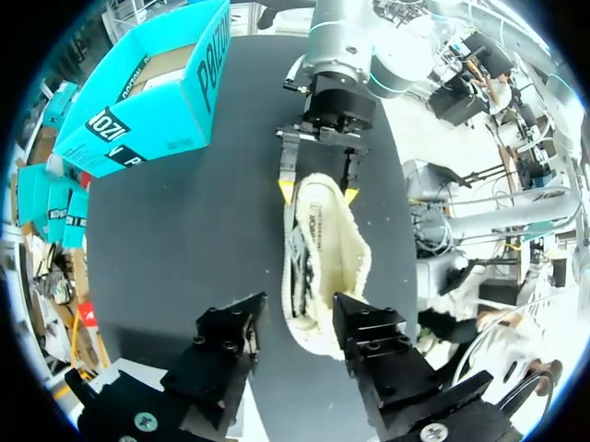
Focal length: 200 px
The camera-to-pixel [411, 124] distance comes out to 1.384 m.
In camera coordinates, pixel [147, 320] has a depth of 0.223 m.
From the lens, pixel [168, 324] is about 0.233 m away.
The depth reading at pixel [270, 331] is 0.270 m.
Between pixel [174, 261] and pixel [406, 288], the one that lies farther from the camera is pixel [406, 288].
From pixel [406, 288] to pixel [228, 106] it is 0.493 m.
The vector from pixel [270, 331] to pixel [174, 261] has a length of 0.183 m.
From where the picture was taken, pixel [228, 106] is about 0.297 m away.
